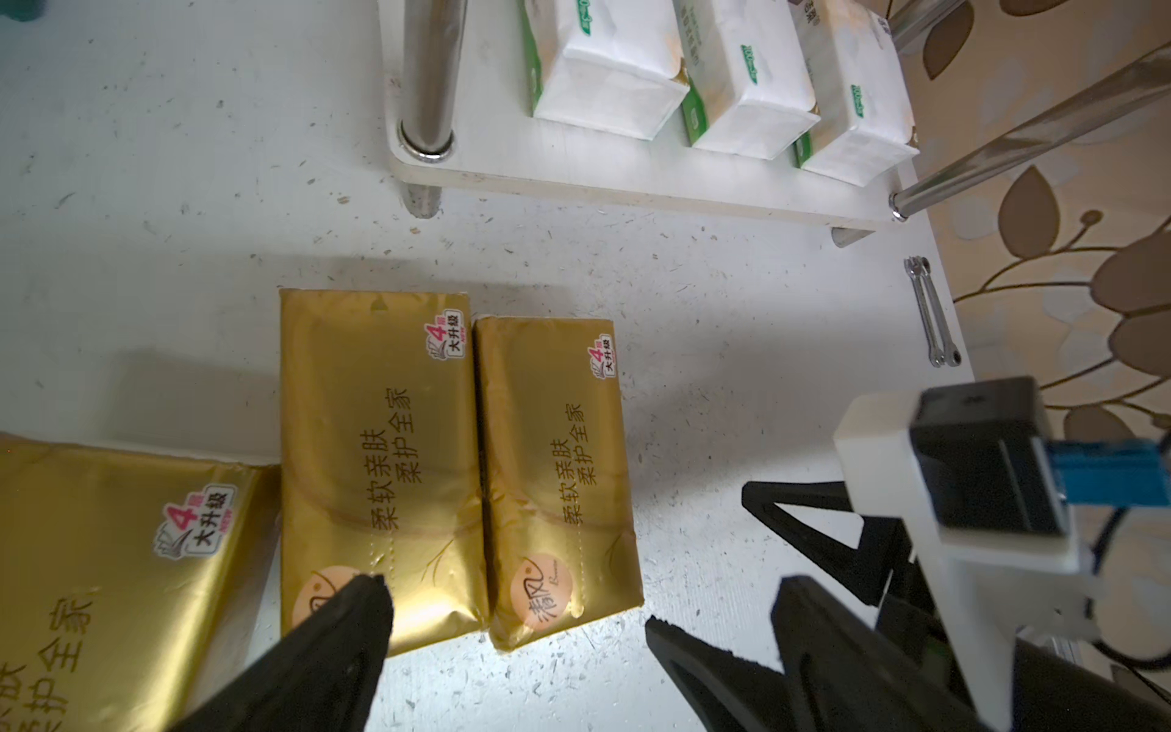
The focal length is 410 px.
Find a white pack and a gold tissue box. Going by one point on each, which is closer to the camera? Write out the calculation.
White pack: pixel (750, 102), depth: about 27.1 cm
Gold tissue box: pixel (567, 577), depth: about 20.0 cm
Compare the depths: 20.0 < 27.1
Closer: gold tissue box
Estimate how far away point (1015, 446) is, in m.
0.107
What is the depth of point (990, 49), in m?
0.568
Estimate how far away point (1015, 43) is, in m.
0.545
